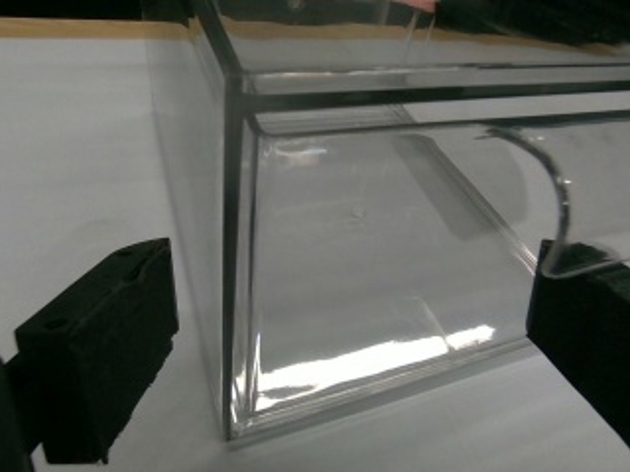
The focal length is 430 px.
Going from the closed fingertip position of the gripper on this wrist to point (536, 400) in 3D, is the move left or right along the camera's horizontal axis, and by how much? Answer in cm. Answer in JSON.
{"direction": "right", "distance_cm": 7.1}

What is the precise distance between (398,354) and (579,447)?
66 millimetres

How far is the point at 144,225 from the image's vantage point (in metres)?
0.181

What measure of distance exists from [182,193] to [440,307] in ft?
0.392

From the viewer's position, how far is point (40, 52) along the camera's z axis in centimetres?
26.6

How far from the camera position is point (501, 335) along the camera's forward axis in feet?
0.559

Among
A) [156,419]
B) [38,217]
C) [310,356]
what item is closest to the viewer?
[156,419]

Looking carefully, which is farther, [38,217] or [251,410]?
[38,217]

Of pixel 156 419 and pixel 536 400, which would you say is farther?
pixel 536 400

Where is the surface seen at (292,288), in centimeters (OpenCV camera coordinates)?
(-0.9, 2.1, 17.0)

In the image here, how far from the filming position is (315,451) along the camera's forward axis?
130mm

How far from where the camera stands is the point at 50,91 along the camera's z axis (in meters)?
0.238

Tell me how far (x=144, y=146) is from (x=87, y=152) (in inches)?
1.05

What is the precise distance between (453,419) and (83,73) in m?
0.270

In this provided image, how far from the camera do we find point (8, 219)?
0.172m

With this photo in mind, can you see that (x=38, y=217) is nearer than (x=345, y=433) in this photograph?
No

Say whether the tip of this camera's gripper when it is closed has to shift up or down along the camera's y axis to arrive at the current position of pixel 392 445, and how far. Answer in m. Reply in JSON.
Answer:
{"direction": "down", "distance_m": 0.059}

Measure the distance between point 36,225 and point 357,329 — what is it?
5.35 inches

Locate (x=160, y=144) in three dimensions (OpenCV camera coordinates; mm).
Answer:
(-80, -47, 220)

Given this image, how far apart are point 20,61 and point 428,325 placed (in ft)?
0.908

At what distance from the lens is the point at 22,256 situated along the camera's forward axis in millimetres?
161

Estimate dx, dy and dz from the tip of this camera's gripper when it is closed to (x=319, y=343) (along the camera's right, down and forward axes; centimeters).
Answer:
(-0.7, 3.1, 4.2)

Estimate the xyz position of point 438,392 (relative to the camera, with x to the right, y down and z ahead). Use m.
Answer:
(0.043, 0.055, 0.149)

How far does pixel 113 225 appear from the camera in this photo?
0.585 ft

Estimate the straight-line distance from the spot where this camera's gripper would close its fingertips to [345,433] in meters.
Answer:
0.059

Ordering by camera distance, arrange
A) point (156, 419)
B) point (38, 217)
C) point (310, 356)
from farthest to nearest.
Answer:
point (38, 217) → point (310, 356) → point (156, 419)

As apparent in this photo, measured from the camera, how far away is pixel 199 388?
0.137 meters
